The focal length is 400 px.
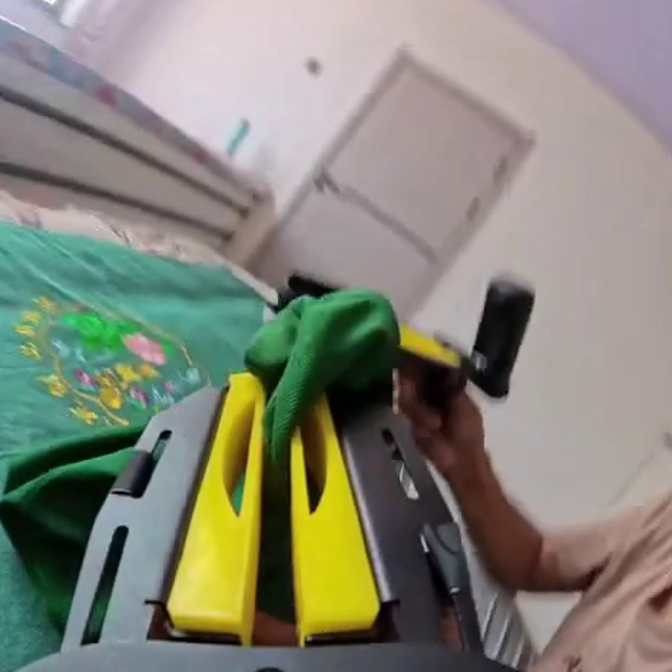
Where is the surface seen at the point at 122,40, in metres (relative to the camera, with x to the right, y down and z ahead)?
(-2.612, -3.987, 4.058)

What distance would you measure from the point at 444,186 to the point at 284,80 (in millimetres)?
2114

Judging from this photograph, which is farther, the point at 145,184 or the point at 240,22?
the point at 240,22

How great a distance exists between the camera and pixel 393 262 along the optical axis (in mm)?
4157

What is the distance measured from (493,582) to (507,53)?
5.10 meters

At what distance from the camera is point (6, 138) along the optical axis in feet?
4.87

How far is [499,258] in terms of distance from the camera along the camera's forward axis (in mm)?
3991

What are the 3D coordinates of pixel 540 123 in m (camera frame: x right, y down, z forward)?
(2.265, -2.330, 3.849)

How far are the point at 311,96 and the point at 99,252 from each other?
152.45 inches

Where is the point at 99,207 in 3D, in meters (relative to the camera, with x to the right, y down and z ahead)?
(-1.585, -0.931, 2.404)

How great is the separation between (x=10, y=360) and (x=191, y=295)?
33.66 inches

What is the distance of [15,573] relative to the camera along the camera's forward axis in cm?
26.2

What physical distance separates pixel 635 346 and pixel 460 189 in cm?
255.0

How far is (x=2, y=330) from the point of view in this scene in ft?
1.76

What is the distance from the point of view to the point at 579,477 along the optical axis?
155.04 inches

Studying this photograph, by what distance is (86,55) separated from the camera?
12.087ft

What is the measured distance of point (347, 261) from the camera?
4212mm

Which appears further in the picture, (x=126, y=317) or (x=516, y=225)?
(x=516, y=225)

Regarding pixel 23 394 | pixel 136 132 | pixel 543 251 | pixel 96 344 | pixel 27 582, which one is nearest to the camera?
pixel 27 582

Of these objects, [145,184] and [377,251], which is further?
[377,251]

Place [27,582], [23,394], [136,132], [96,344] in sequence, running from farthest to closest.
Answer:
[136,132] > [96,344] > [23,394] > [27,582]

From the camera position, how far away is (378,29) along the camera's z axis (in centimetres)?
391.6

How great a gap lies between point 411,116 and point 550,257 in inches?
80.30
